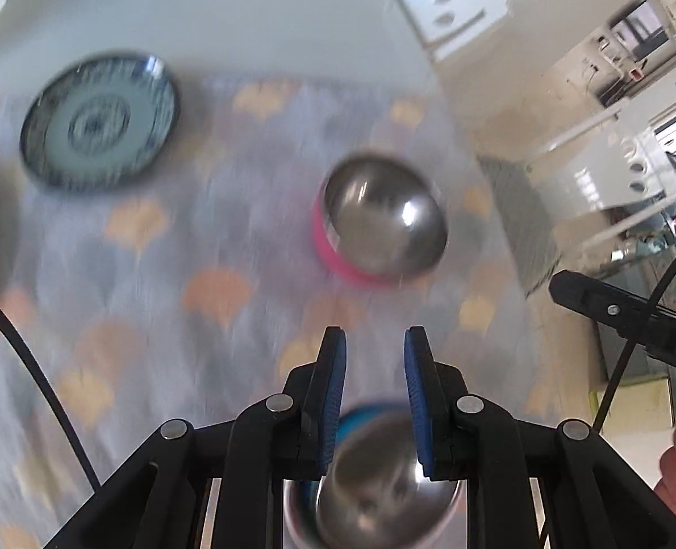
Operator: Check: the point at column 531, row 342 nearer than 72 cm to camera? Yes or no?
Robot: Yes.
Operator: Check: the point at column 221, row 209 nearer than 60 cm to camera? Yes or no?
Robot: Yes.
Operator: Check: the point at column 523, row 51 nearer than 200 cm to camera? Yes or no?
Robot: Yes.
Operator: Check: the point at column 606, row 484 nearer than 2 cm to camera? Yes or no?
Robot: No.
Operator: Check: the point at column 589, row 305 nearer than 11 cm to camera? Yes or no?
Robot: No.
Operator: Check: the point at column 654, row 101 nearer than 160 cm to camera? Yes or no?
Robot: No.
